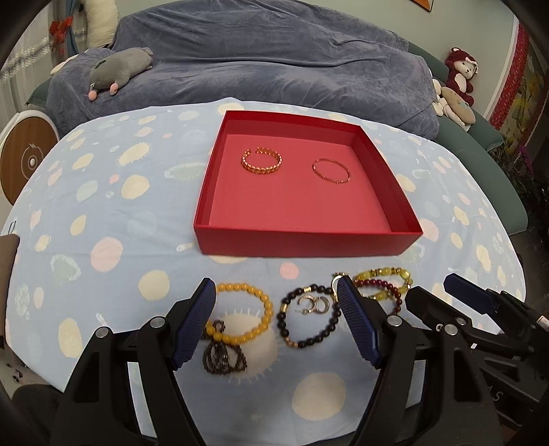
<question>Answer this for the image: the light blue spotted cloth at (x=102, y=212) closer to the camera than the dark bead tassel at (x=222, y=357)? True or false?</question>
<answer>false</answer>
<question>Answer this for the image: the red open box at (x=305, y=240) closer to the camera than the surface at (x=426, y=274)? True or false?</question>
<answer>true</answer>
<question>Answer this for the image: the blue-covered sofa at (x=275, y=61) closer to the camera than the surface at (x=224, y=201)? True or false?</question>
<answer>false</answer>
